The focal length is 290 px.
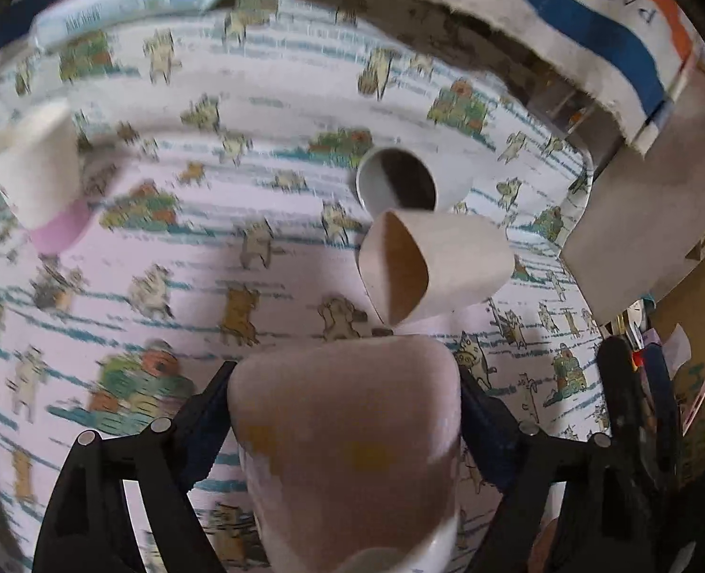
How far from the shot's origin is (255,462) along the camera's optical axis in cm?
7.5

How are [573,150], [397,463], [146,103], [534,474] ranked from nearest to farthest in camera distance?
[534,474], [397,463], [146,103], [573,150]

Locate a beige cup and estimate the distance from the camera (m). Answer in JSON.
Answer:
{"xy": [434, 270], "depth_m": 0.163}

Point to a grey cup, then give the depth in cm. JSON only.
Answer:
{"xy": [401, 185], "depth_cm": 29.7}

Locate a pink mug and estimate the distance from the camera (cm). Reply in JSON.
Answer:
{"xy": [349, 441], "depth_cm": 7.5}

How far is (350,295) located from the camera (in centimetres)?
21.7

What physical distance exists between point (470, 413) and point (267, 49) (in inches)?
11.04

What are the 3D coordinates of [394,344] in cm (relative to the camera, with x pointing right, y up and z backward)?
(1.3, -1.8, -9.0)

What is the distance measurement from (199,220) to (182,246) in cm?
2.9

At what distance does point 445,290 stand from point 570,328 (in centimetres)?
27.6

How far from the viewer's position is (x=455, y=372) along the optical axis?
87 millimetres

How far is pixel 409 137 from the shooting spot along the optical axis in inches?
10.75

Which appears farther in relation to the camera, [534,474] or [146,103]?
[146,103]

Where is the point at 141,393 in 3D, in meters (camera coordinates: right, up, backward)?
(-0.122, -0.062, -0.128)

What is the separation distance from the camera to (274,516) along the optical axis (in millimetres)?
69

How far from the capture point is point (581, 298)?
36.2cm

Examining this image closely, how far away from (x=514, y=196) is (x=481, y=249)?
0.827 ft

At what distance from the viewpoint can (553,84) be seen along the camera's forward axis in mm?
235

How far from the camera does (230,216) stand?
22.0 cm

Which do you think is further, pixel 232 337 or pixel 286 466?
pixel 232 337

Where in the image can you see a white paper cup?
(36, 170)
